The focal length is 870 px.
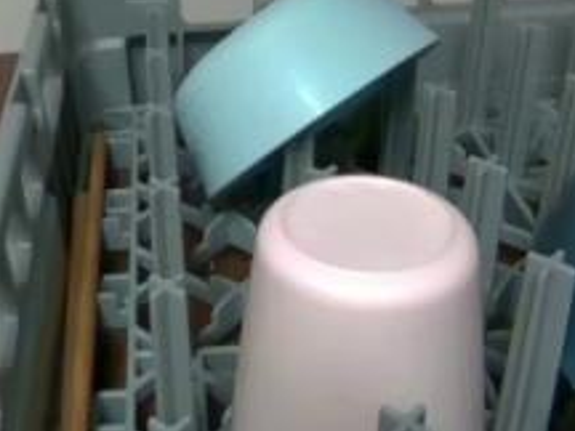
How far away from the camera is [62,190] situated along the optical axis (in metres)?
0.375

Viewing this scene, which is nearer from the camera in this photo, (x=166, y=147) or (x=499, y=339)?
(x=499, y=339)

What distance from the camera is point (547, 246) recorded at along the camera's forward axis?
31.0 cm

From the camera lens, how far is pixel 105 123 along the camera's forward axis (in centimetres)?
47.5

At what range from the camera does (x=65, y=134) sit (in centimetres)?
40.2

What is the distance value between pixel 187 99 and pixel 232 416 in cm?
14.9

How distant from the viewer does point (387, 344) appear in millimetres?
223

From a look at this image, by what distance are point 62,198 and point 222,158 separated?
0.077m

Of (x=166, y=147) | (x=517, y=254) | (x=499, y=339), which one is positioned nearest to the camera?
(x=499, y=339)

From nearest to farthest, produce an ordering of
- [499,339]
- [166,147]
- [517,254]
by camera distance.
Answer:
[499,339], [517,254], [166,147]

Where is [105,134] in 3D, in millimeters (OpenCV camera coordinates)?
(-100, -44, 464)

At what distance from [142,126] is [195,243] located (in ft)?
0.355

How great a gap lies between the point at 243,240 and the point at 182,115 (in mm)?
63

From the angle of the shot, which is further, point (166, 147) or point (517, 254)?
point (166, 147)

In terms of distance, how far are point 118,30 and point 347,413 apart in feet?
0.989

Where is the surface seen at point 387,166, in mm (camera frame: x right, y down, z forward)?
(42, -22, 396)

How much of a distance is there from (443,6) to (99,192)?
215 mm

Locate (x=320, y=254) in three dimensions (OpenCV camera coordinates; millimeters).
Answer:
(7, 10, 228)

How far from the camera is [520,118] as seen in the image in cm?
45.5

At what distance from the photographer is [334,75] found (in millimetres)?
329

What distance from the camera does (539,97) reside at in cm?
48.8

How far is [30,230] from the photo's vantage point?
0.300m
